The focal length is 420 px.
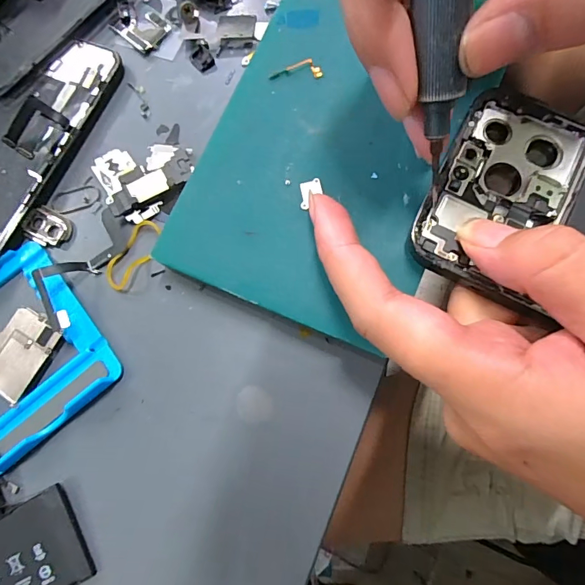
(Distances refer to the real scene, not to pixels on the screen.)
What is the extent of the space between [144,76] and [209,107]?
1.68 inches

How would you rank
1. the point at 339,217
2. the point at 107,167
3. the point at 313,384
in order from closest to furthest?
the point at 339,217 < the point at 313,384 < the point at 107,167

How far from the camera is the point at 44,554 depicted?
6.47 inches

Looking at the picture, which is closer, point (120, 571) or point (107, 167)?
point (120, 571)

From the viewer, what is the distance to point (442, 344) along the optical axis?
0.123 metres

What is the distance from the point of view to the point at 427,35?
11.5 cm

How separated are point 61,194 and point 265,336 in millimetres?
126

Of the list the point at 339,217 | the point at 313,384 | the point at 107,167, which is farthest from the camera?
the point at 107,167

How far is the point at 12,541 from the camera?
16.5 cm

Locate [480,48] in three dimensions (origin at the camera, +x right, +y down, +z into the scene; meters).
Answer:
(0.051, -0.066, 0.112)

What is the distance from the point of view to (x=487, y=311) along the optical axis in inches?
5.94

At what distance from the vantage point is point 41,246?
0.657 feet

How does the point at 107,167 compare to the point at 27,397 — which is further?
the point at 107,167

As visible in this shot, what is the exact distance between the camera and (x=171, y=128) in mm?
208

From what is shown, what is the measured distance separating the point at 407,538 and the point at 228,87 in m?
0.383

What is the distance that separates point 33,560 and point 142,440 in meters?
0.060

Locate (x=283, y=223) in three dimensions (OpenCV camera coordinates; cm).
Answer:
(-0.4, -2.9, 17.2)

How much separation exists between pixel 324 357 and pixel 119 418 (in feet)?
0.300

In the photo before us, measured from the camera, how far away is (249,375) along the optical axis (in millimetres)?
176

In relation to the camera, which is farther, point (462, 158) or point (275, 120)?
point (275, 120)

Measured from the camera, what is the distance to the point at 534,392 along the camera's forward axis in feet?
0.367

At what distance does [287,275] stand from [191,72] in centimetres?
12.7

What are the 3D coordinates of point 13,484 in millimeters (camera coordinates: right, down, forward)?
(-118, 81, 176)
